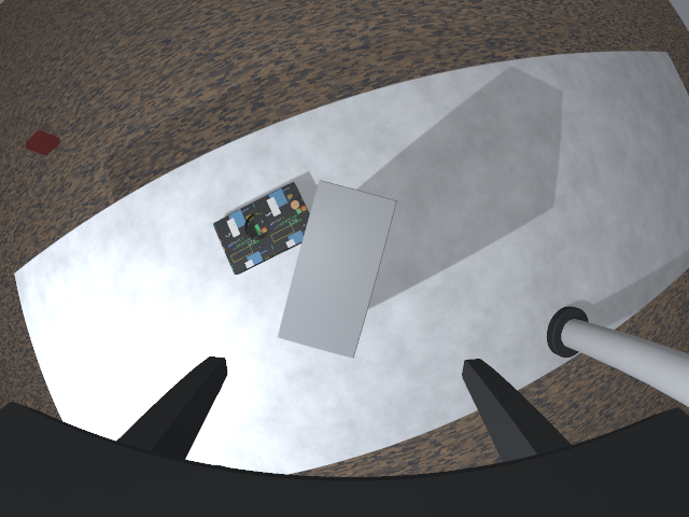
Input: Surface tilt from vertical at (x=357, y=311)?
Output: approx. 90 degrees
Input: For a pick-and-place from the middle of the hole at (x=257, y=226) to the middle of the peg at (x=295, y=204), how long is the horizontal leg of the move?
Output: approx. 2.5 in
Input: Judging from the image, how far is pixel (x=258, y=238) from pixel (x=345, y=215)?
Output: approx. 9.0 in
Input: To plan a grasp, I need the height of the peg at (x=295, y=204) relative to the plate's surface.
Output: approx. 0.4 in
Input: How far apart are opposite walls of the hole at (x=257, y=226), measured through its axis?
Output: approx. 1.5 in
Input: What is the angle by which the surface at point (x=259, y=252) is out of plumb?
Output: approx. 90 degrees
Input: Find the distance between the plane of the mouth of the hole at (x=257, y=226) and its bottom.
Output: approx. 0.5 in
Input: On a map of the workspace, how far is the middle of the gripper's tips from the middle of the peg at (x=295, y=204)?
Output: approx. 5.2 in
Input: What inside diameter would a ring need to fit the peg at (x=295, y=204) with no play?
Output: approx. 0.5 in
